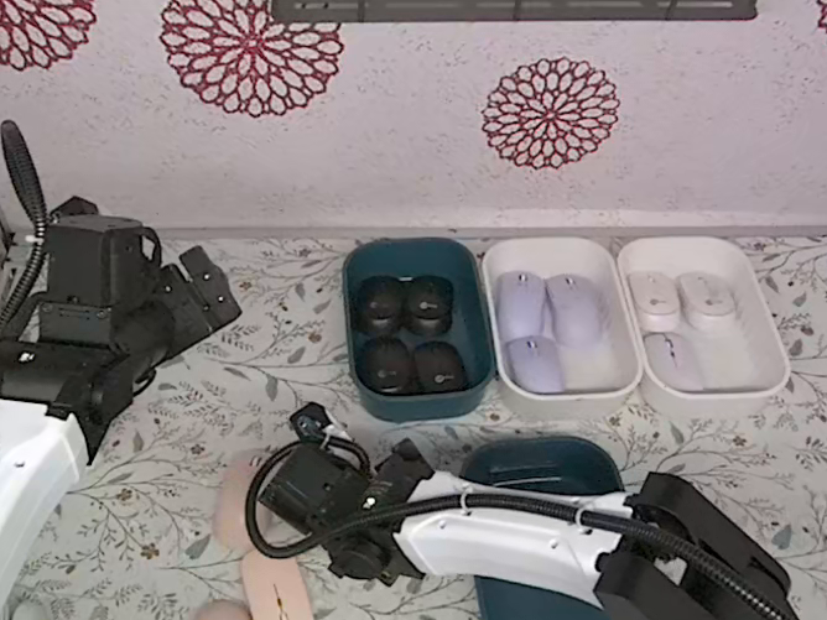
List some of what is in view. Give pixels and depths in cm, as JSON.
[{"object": "large purple mouse bottom", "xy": [580, 306], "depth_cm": 112.1}, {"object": "black mouse", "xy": [374, 301], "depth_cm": 113.0}]
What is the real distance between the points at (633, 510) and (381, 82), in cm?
69.8
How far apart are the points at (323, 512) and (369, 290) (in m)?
0.458
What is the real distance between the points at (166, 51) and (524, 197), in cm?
49.8
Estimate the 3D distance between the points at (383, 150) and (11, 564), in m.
0.793
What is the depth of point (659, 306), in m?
1.125
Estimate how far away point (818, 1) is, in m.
1.031
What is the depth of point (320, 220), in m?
1.276
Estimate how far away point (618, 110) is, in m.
1.144
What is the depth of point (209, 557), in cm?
94.9
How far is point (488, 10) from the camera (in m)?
0.906
